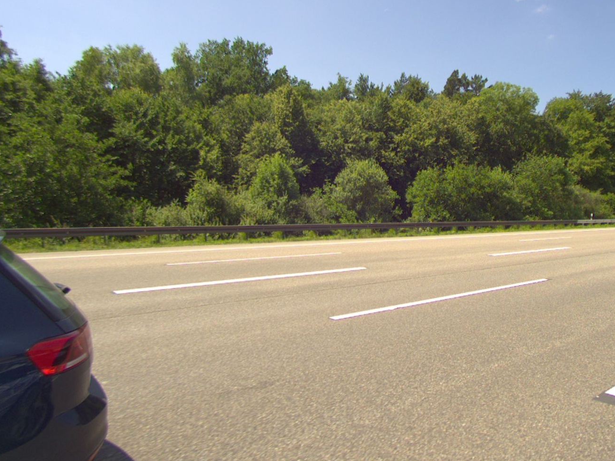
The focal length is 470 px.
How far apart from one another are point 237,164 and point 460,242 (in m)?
24.6

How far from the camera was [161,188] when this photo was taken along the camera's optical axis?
3538 centimetres

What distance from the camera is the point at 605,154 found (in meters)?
64.5

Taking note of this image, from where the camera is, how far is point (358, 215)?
105 ft

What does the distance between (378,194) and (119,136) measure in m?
18.7

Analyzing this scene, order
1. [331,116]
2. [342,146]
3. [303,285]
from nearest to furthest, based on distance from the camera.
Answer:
[303,285] < [342,146] < [331,116]

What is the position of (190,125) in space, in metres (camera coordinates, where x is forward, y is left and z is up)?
(36.88, 9.00, 7.79)

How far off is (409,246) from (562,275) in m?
8.65

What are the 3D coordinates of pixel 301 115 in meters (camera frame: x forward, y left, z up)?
(43.07, 0.54, 10.18)

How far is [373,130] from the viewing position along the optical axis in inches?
1918

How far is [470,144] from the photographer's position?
50340 mm

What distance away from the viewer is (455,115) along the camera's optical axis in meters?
54.9

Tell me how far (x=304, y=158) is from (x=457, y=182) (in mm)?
13732

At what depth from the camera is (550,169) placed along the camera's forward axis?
45.7 meters

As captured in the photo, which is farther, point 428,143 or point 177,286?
point 428,143

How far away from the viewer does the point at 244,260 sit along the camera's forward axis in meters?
13.8

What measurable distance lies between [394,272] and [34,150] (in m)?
19.4

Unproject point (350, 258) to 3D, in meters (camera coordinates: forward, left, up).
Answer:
(14.34, -1.33, -0.82)

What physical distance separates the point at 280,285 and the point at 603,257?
11.4 meters

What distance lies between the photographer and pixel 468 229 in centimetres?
3218

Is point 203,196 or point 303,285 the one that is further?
point 203,196

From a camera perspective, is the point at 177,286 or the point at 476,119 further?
the point at 476,119

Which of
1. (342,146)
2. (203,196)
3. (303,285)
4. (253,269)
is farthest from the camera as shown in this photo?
(342,146)
